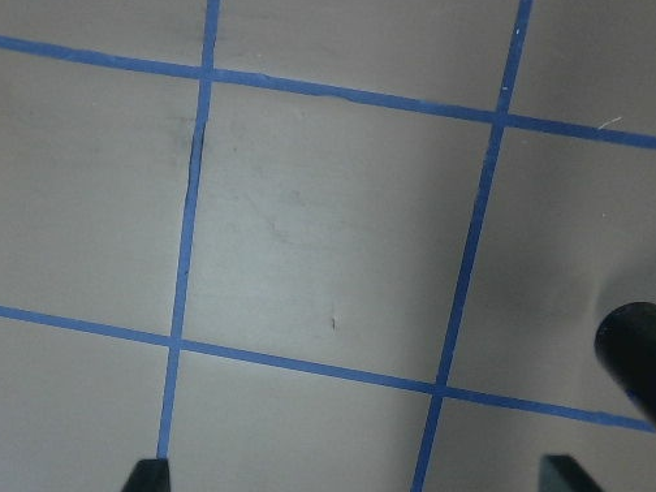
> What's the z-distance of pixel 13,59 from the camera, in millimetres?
497 mm.
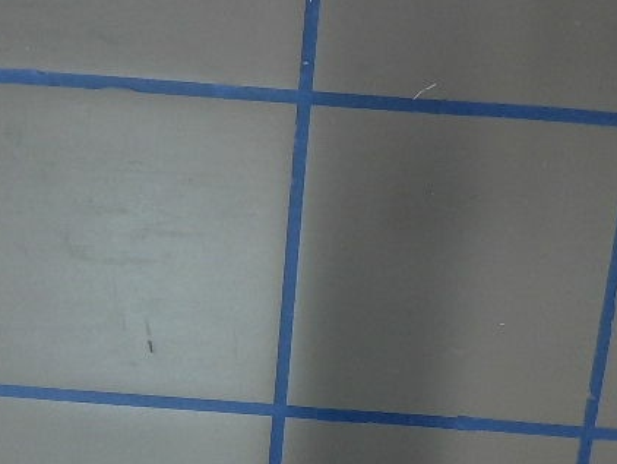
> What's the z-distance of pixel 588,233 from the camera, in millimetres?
509 mm.
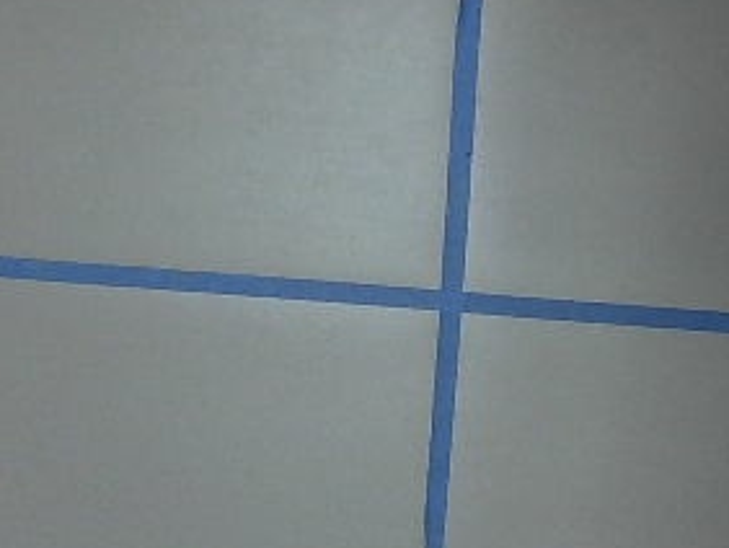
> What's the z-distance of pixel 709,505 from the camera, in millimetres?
553 mm.
